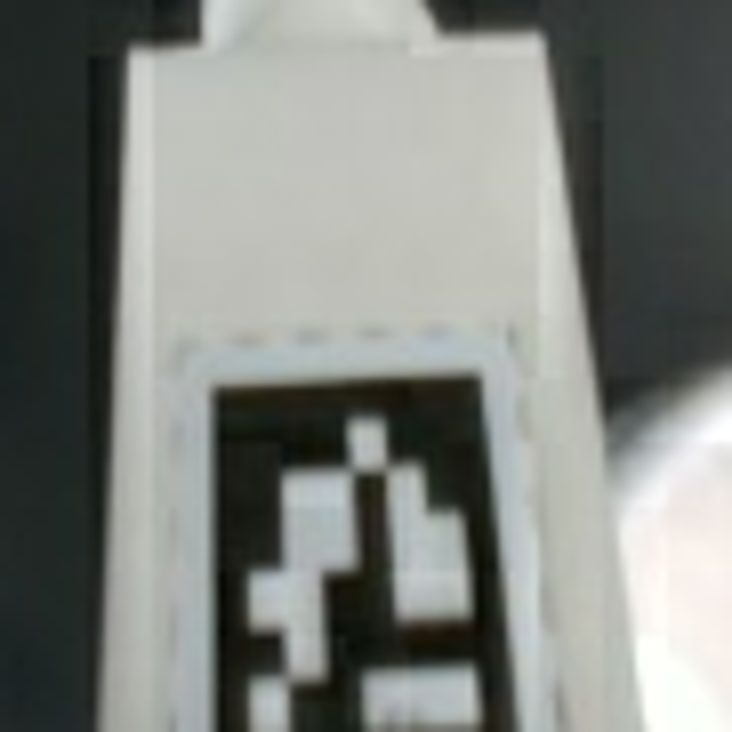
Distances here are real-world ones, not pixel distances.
1. Any idea how far the spot at pixel [68, 301] is from the spot at pixel [647, 374]? Tell me briefly.
approx 89 mm
2. Measure the straight-line distance from the spot at pixel [679, 36] to the spot at pixel [92, 671]. Tell me briefly.
106 mm or so.
3. how far the spot at pixel [679, 76] from the spot at pixel [100, 301]
Tell me briefly.
I'd say 92 mm.
4. Can you tell how far the spot at pixel [100, 301] is from the camera? Tell me briefly.
Estimated at 191 mm.
